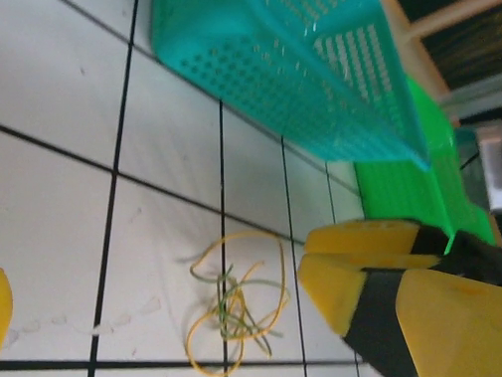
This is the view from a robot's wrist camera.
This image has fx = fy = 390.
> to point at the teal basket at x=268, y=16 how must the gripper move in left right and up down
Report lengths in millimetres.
36 millimeters to the right / 41 millimeters up
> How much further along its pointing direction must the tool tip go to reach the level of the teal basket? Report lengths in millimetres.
Approximately 146 millimeters
